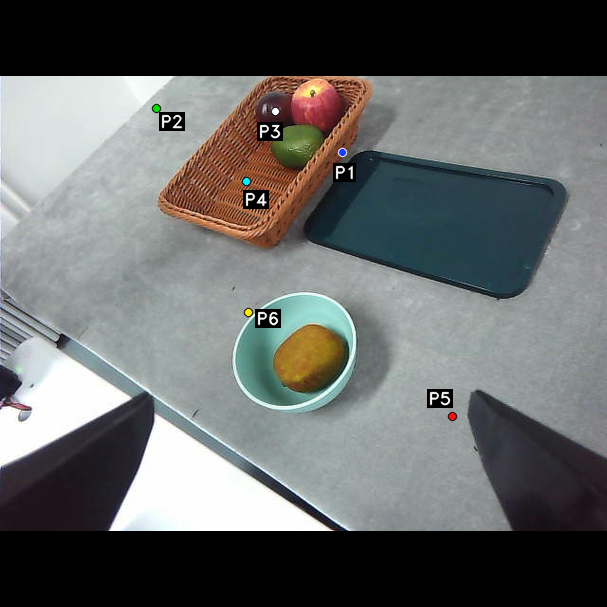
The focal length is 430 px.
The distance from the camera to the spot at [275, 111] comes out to 59 cm.
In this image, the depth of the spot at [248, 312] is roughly 50 cm.
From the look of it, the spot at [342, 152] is 59 cm from the camera.
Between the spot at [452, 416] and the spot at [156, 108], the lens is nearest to the spot at [452, 416].
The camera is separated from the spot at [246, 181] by 62 cm.
